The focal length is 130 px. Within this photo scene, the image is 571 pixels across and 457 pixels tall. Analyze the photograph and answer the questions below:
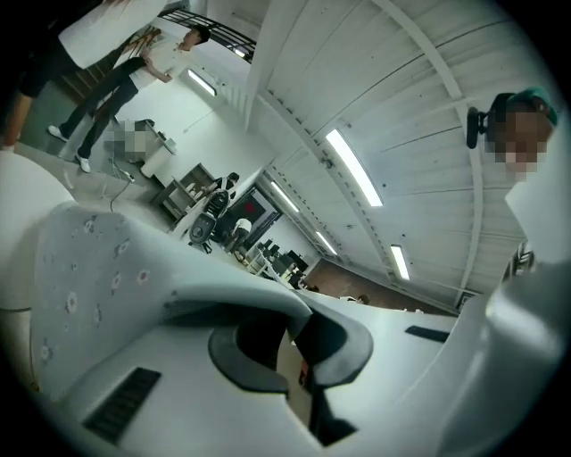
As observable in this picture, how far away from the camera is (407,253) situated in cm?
236.5

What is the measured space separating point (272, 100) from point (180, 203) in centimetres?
260.0

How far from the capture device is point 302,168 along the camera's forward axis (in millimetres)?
2961

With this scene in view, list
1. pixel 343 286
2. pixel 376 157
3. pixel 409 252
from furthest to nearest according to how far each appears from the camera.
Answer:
pixel 343 286
pixel 409 252
pixel 376 157

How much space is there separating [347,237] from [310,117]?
342.4 centimetres

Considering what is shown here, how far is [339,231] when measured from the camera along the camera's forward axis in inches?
160.08

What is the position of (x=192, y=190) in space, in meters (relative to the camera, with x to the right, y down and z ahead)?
(-1.907, -0.723, 2.451)

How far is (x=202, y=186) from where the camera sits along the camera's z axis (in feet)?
8.30

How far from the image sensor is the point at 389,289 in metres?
3.30

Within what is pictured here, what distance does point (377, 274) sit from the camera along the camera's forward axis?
12.324 ft

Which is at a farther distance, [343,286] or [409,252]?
[343,286]

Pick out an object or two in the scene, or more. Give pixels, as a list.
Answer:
- dotted cloth [89,269]

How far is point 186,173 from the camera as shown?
2.40 meters

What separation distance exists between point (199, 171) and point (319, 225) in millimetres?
3789

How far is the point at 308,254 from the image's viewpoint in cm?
491.5

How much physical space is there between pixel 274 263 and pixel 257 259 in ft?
4.69

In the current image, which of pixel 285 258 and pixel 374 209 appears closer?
pixel 374 209

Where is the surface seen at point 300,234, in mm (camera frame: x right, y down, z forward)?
(585, 327, 4848)
